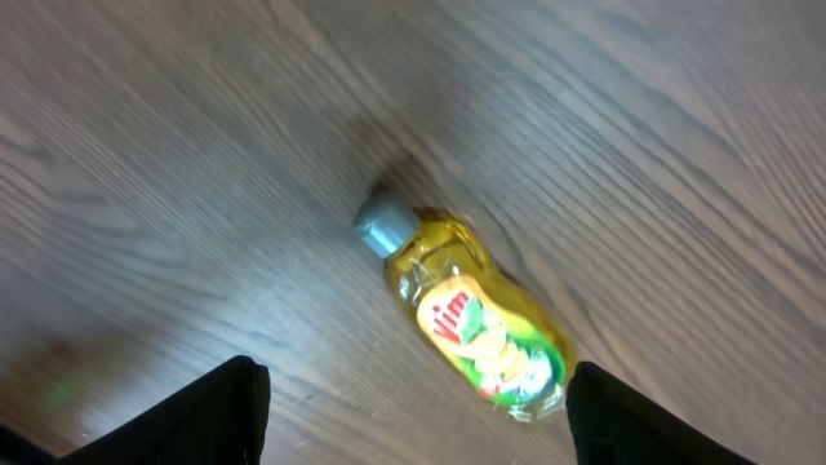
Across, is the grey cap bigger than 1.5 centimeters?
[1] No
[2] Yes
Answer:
2
